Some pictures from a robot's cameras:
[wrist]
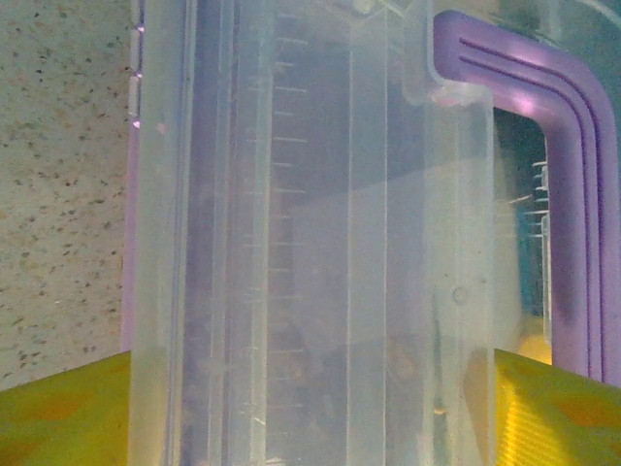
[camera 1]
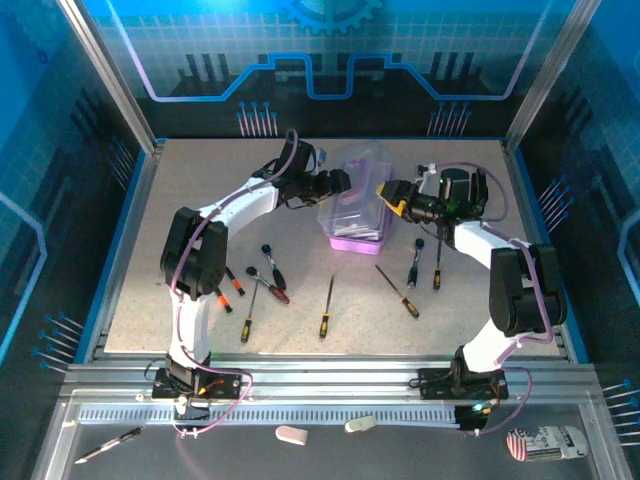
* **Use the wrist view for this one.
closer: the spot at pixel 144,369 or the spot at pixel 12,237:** The spot at pixel 144,369
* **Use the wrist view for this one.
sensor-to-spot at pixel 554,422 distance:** 61mm
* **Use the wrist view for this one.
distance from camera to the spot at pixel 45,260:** 157mm
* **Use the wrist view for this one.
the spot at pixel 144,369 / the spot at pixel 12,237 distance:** 109mm
